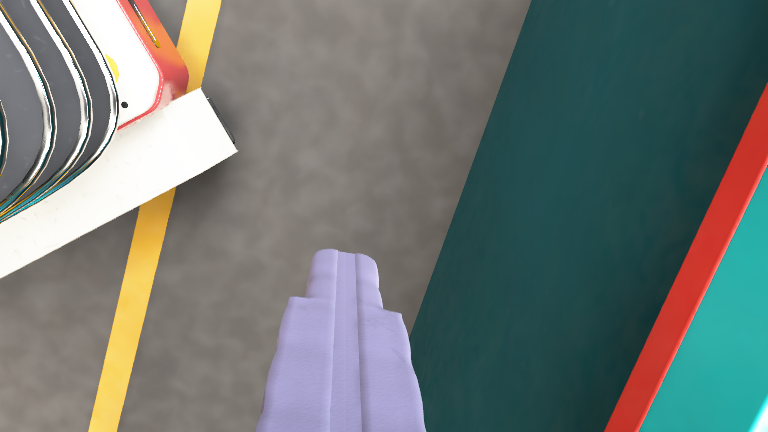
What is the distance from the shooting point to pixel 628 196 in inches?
18.68

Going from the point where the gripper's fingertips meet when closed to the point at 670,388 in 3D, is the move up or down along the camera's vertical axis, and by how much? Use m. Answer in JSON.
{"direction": "down", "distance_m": 0.060}

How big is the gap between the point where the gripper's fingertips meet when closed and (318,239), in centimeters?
83.9

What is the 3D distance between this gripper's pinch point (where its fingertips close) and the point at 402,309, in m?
0.89

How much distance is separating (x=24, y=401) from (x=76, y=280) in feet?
0.86

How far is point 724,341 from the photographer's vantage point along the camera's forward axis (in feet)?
0.87

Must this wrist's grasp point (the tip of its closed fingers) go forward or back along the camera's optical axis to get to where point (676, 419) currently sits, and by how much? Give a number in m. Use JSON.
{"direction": "forward", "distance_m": 0.073}

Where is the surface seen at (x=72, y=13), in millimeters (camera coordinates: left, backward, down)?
(353, -678, -230)

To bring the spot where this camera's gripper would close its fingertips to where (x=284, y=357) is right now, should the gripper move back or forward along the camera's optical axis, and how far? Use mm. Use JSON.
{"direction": "back", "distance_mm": 81}

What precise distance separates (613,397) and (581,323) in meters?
0.08

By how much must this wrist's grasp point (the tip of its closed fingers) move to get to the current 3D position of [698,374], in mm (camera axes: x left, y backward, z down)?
(-160, -68, 49)

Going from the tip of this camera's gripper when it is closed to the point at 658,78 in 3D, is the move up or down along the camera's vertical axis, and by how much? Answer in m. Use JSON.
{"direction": "up", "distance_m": 0.134}

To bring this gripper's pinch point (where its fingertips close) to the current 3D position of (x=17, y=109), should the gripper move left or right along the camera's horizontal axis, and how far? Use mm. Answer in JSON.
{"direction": "left", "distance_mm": 309}

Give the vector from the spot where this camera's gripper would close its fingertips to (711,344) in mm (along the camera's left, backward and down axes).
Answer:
(-164, -65, 35)

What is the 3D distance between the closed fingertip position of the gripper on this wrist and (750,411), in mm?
175

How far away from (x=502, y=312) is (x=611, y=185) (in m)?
0.21

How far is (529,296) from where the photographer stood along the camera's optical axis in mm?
603

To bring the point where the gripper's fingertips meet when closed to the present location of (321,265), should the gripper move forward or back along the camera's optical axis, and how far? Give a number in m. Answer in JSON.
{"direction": "back", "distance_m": 0.021}

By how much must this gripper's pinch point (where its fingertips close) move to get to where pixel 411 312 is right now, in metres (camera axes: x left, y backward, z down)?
(-0.065, -0.880, 0.152)

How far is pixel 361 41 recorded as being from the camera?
95.7 centimetres
